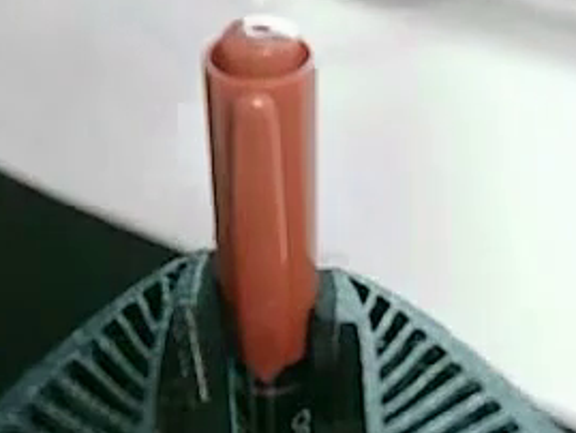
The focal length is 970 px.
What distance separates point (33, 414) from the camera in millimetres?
102

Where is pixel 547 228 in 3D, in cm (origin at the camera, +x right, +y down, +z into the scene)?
(13.5, 0.6, 50.5)

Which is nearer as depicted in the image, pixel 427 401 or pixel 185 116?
pixel 427 401

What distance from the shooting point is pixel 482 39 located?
1.504 ft

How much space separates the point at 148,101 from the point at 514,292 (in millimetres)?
261

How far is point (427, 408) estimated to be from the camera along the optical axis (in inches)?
4.05

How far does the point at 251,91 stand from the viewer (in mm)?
108

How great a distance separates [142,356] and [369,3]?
396mm

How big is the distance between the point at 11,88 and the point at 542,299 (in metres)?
0.405

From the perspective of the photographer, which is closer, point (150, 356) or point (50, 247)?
point (150, 356)

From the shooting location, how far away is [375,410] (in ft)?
0.339

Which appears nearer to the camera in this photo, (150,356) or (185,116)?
(150,356)

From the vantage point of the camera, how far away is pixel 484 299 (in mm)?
559

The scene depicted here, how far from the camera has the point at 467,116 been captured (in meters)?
0.492

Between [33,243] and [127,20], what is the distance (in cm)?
18.3

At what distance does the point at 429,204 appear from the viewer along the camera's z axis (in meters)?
0.543

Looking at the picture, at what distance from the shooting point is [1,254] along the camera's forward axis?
2.215ft

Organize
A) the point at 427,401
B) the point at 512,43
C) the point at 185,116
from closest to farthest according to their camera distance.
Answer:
the point at 427,401 < the point at 512,43 < the point at 185,116

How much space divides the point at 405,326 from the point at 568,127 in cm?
37.0

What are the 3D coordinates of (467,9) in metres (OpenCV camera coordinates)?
(0.085, -0.098, 0.452)

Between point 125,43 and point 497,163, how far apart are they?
0.253m

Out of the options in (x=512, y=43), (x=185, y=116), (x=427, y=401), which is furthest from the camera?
(x=185, y=116)

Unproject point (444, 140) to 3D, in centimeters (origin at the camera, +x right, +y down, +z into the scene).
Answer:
(8.3, -4.0, 51.0)
